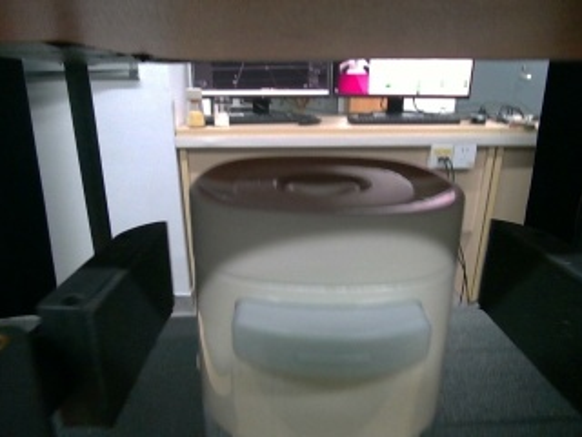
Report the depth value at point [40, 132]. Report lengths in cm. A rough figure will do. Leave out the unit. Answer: 136
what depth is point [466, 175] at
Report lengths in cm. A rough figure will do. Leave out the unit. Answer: 157
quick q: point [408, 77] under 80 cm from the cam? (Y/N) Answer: N
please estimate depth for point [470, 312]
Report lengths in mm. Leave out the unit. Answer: 564
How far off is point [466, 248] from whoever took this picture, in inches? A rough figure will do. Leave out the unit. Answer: 66
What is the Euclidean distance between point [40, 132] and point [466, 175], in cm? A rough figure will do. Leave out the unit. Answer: 159
